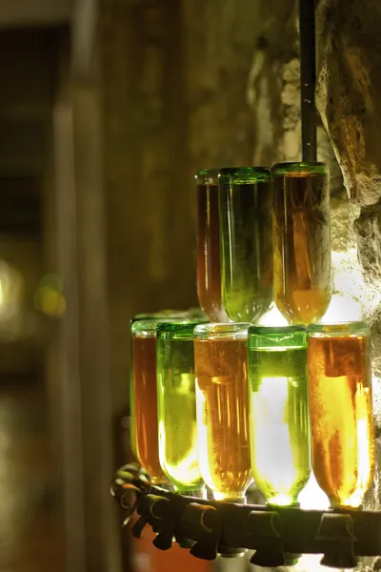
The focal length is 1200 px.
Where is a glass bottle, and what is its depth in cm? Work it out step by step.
Location: (342, 410)
Endpoints: (336, 324), (346, 505)
Apparent size = √((346 - 336)² + (505 - 324)²) = 181 px
Physical size ≈ 22.0 cm
Distance = focal length · physical size / apparent size = 1200 · 22.0 / 181 = 145.9 cm
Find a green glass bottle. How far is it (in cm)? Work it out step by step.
Location: (278, 412)
Endpoints: (276, 328), (282, 503)
Apparent size = √((282 - 276)² + (503 - 328)²) = 175 px
Physical size ≈ 21.5 cm
Distance = focal length · physical size / apparent size = 1200 · 21.5 / 175 = 147.4 cm
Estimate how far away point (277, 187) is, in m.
1.609
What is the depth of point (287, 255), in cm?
159.9
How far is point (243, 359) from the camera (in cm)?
153.2
